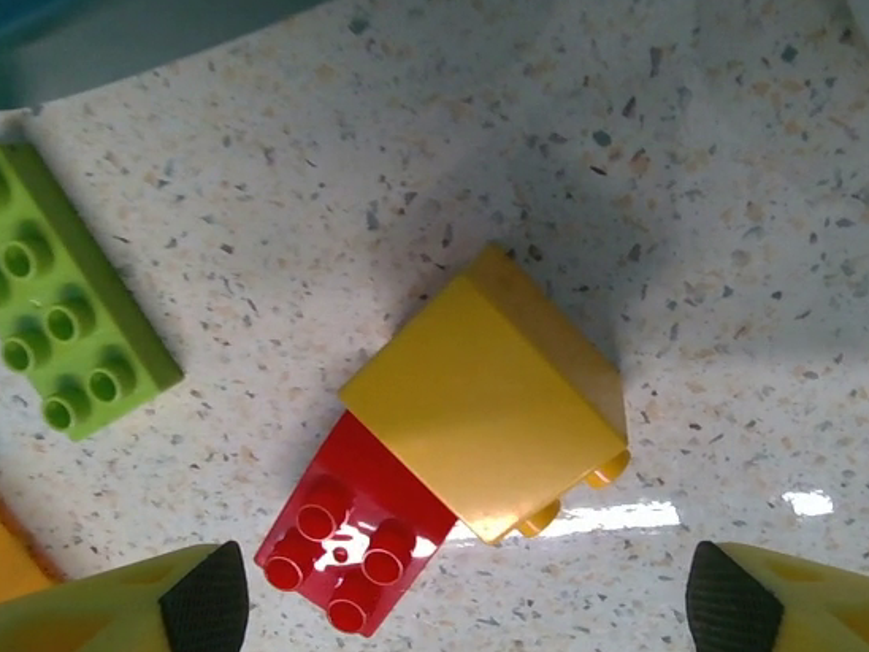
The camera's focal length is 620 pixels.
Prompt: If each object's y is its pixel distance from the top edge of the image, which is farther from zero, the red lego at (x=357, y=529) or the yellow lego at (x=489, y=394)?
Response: the red lego

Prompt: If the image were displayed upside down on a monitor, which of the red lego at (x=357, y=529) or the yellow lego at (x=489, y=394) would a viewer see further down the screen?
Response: the yellow lego

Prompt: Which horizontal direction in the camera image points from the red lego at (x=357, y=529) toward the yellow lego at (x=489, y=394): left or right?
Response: right

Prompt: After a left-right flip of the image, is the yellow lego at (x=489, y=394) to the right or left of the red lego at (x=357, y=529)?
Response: left

